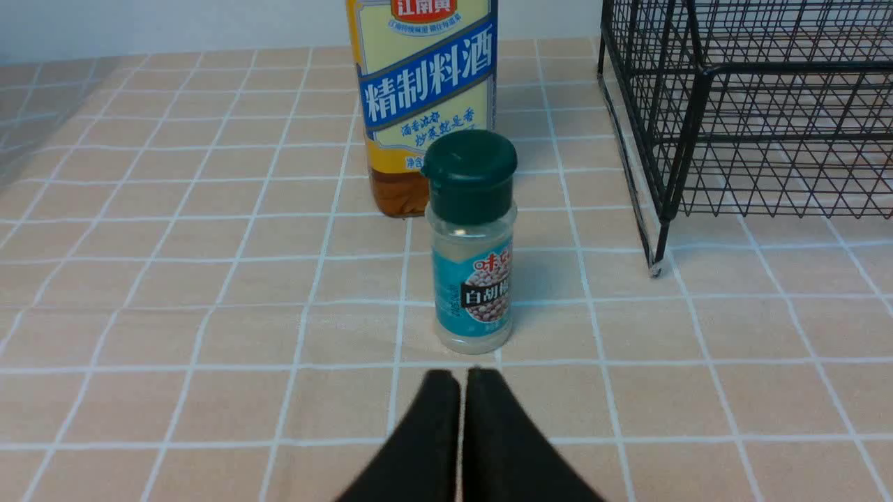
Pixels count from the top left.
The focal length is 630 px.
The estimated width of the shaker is 33 mm.
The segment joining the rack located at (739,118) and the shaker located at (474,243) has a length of 295 mm.
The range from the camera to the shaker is 253 mm.
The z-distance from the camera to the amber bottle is 331 mm.
